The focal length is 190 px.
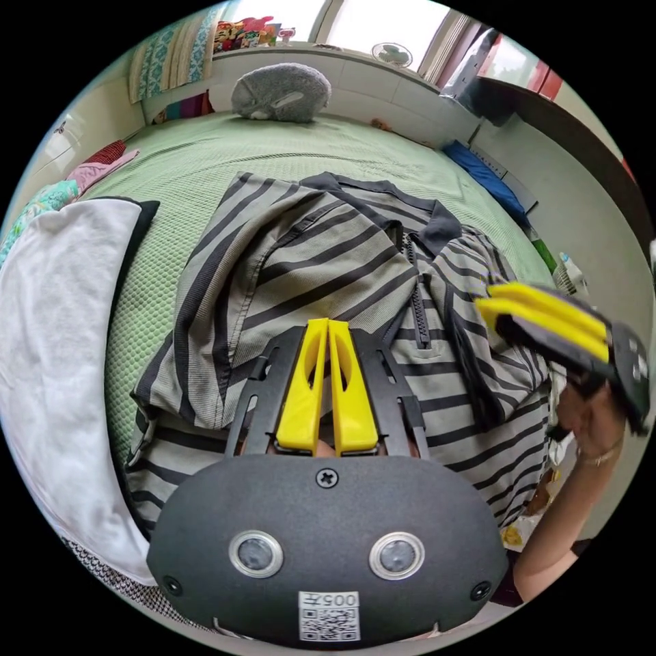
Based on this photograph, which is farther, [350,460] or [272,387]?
[272,387]

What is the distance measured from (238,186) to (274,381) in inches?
10.94

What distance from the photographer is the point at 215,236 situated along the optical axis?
0.155 meters

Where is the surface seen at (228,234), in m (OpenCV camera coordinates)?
(-0.093, -0.089, 0.146)

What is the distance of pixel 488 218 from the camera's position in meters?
0.433

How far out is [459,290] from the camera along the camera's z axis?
229 millimetres

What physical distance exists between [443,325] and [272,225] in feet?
0.735

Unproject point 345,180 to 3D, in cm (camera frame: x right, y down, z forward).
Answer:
(2.4, -25.7, 26.5)

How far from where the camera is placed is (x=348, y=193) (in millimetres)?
256

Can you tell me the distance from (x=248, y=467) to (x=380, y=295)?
186 mm

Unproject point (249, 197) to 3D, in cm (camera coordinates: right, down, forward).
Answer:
(-10.4, -17.1, 19.5)

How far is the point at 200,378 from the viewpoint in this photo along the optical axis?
121 millimetres

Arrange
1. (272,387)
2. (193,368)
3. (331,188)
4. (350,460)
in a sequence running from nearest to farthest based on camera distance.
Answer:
(350,460) → (272,387) → (193,368) → (331,188)

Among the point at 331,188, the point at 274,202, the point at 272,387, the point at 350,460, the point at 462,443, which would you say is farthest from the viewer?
the point at 331,188

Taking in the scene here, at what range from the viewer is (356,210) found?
0.226 meters

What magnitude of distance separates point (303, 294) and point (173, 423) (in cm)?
16.4

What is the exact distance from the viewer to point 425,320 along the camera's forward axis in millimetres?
201

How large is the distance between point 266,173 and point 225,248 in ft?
0.824

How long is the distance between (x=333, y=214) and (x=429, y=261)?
0.145 m

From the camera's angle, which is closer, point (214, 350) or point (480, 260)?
point (214, 350)

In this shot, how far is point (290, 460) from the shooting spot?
0.166ft

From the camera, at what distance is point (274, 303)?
166mm

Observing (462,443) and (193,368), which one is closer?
(193,368)
